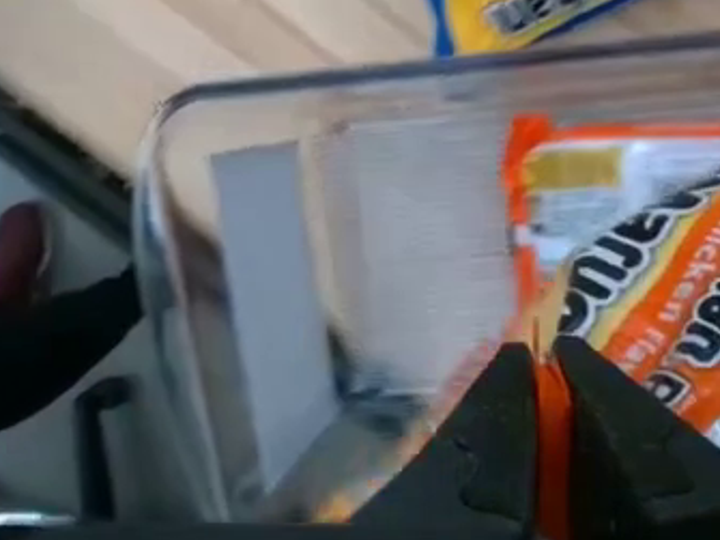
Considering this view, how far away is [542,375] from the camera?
8.8 cm

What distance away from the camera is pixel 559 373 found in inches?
3.45

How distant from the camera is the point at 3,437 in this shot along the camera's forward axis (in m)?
1.345

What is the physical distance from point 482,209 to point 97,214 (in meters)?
0.167

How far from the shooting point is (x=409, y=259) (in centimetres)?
28.4

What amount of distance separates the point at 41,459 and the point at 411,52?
4.214ft

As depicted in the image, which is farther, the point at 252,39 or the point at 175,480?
the point at 175,480

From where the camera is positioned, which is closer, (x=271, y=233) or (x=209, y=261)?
(x=271, y=233)

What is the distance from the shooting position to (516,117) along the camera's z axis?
10.12 inches

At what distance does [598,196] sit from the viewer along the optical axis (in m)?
0.232

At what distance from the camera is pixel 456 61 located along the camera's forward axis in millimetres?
254

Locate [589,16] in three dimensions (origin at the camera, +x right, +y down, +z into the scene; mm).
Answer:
(82, -91, 238)

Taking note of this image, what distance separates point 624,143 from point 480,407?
0.179m

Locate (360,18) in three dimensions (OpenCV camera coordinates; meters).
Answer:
(0.001, -0.096, 0.268)

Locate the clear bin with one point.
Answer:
[194,302]

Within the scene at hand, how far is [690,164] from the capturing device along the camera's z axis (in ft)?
0.712

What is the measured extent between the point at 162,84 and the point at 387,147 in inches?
3.79

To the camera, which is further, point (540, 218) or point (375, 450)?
point (375, 450)
